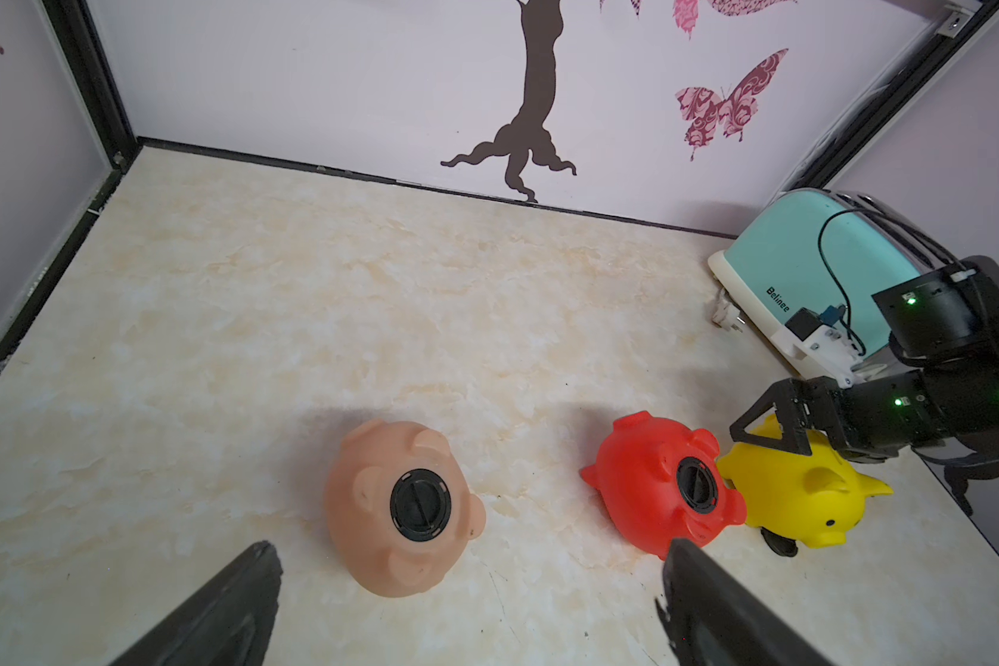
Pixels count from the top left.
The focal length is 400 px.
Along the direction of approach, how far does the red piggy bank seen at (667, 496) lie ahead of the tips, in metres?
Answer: 0.177 m.
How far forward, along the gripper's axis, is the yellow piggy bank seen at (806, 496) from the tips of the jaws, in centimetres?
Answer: 21.0 cm.
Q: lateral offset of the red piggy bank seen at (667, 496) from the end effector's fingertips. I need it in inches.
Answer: Right 6.5 in.
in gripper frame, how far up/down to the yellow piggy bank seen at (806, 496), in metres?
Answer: Down 0.205 m.
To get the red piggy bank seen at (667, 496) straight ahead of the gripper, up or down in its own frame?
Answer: Down.
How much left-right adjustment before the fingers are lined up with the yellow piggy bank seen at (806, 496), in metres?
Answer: Right 0.320 m.
